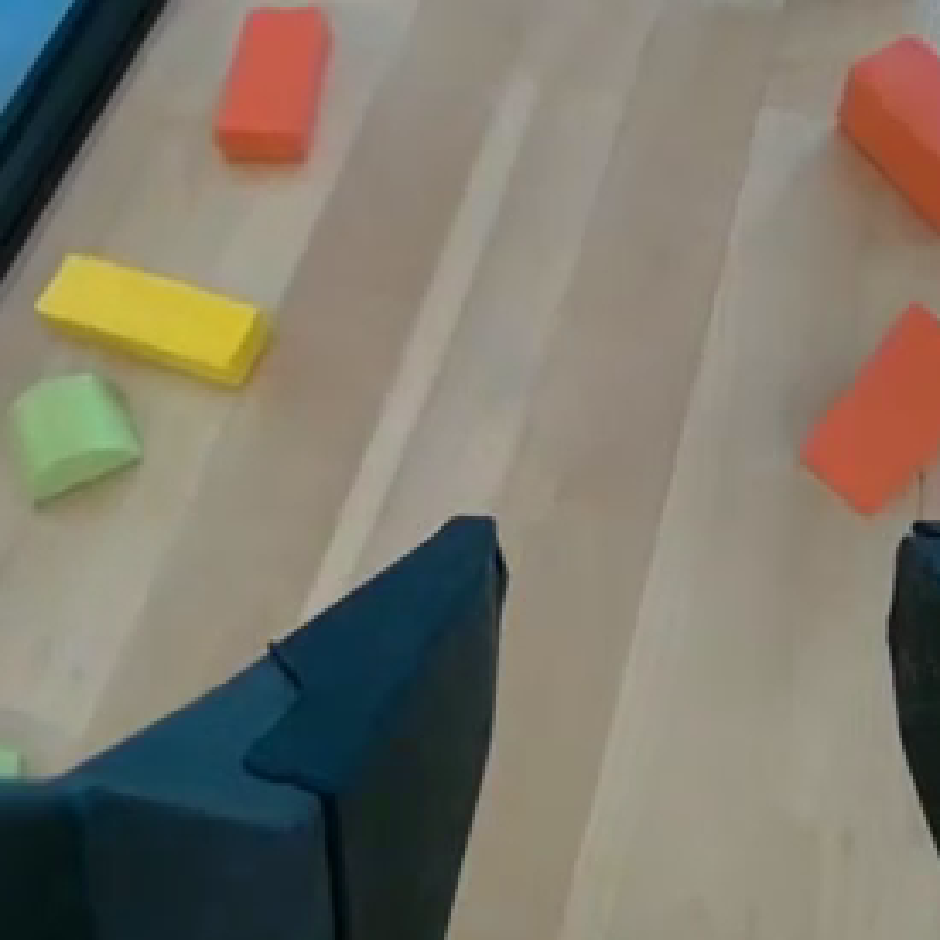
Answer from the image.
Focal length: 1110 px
Prompt: How far does the green block located at (76, 442) lie from the point of view of this shot?
Response: 13.2 in.

Prompt: Along the viewing direction, how far away is the yellow block located at (121, 305)?
Response: It's 14.1 in away.

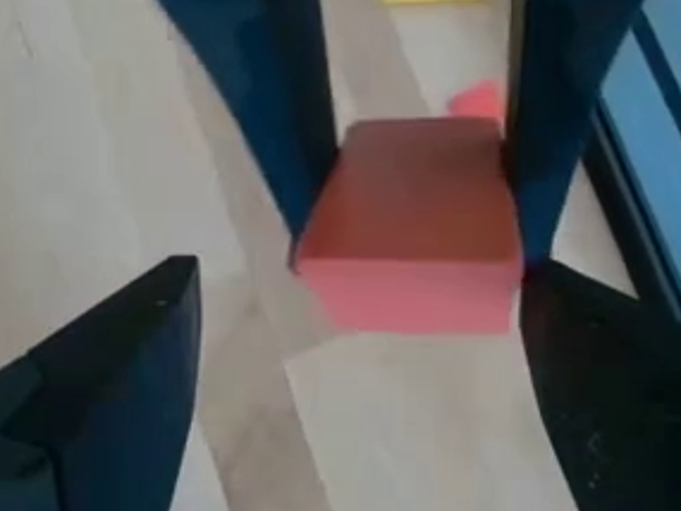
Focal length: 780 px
Prompt: How far does the red block located at (412, 235) lie from the point of view of this shot?
Response: 4.6 in.

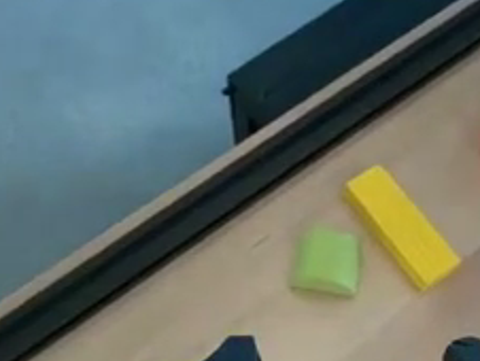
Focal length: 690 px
Prompt: How far does the yellow block located at (417, 247) lie from the point of view of this shot?
Response: 14.5 in.

